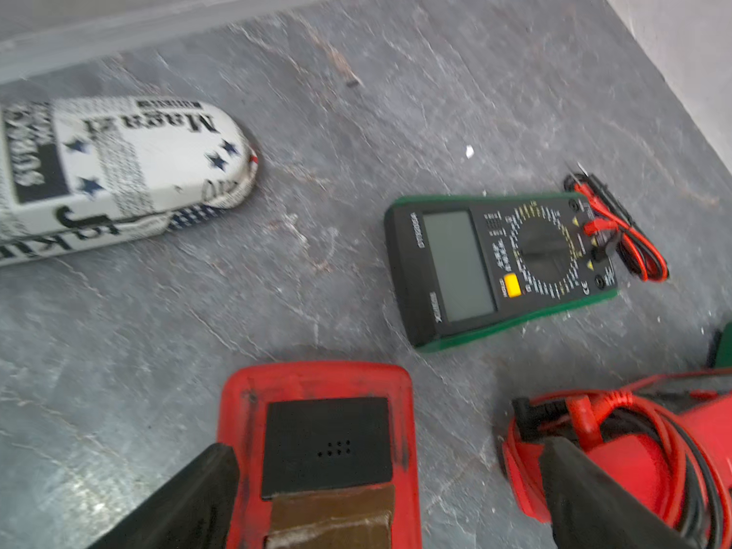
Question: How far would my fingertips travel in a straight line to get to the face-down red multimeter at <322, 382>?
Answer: 5.8 cm

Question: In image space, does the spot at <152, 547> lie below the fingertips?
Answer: yes

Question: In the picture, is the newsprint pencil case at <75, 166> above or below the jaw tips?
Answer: above

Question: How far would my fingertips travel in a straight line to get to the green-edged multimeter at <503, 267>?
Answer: 14.4 cm

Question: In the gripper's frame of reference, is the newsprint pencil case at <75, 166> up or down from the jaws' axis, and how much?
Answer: up 6.6 cm

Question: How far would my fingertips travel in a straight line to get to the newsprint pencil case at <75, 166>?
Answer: 16.1 cm

